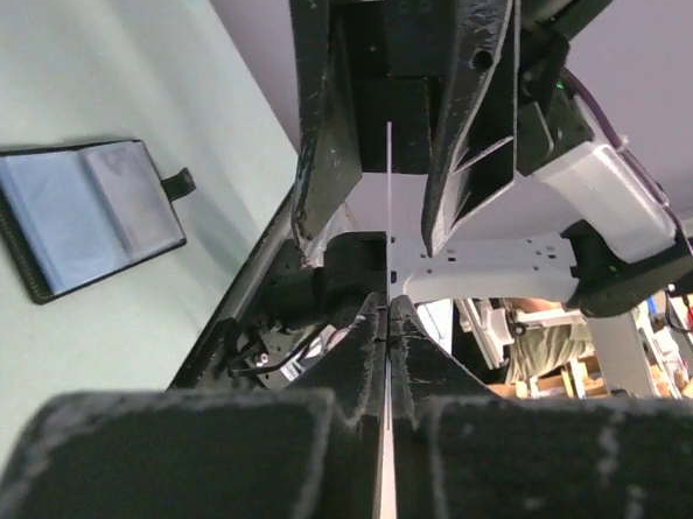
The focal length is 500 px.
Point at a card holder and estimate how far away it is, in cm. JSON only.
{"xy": [77, 198], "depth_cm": 37.3}
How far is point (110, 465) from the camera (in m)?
0.031
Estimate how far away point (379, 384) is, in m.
0.083
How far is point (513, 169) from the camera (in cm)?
23.5
